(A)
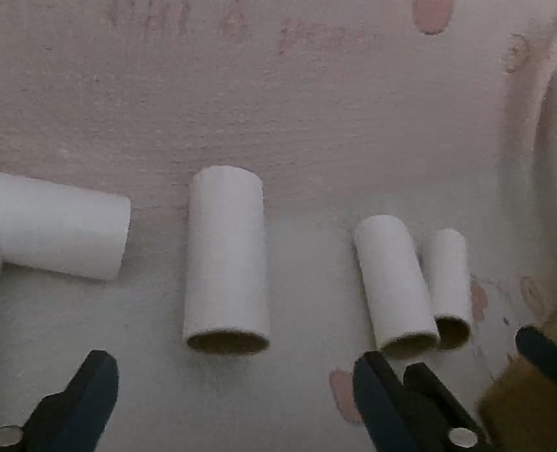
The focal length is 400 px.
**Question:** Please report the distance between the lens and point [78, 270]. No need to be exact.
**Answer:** 0.19 metres.

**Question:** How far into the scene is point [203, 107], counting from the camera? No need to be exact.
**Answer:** 0.27 metres.

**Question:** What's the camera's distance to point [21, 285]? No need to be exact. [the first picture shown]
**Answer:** 0.18 metres.

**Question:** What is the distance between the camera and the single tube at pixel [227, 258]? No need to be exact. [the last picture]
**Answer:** 0.22 metres.

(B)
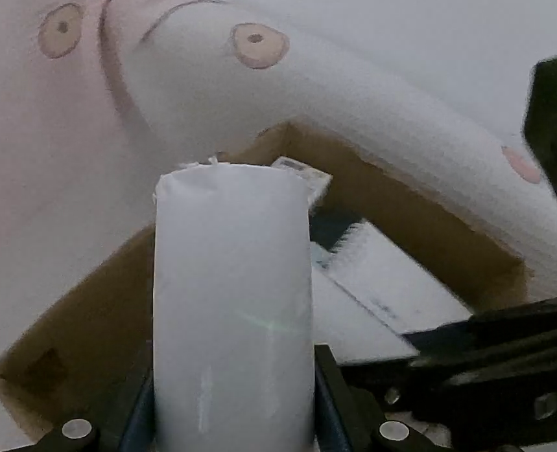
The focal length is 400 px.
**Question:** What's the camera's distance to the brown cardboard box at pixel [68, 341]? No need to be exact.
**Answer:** 0.18 metres.

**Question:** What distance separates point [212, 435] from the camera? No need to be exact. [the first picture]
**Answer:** 0.18 metres.

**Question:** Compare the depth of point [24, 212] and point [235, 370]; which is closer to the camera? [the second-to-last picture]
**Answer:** Point [24, 212].

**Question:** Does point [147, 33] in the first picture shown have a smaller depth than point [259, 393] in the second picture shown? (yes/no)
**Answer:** No.

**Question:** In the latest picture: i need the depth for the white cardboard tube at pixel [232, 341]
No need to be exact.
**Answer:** 0.09 metres.

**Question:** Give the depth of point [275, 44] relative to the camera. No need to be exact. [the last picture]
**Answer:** 0.35 metres.

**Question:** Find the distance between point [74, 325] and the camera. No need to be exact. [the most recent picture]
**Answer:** 0.18 metres.

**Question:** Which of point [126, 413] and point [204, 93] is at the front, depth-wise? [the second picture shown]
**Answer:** Point [126, 413].

